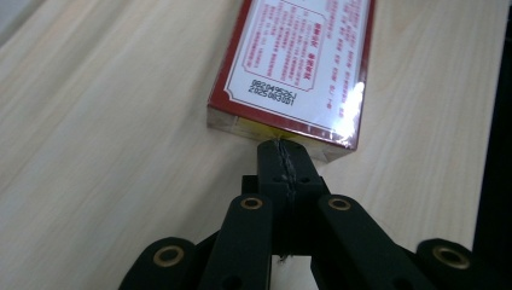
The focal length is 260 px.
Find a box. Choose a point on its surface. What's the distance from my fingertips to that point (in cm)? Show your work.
Where the fingertips would meet: at (278, 162), depth ≈ 11.4 cm
Box: at (289, 90), depth ≈ 10.1 cm
Ahead = object depth - fingertip depth = 10.1 - 11.4 = -1.3 cm
Right of the fingertips ≈ 0.3 cm
Down from the fingertips ≈ -2.9 cm
Total distance = √(ahead² + right² + down²) = √((-1.3)² + 0.3² + (-2.9)²) = 3.2 cm
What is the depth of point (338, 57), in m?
0.109
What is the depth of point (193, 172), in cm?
11.1
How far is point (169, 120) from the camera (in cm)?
11.5
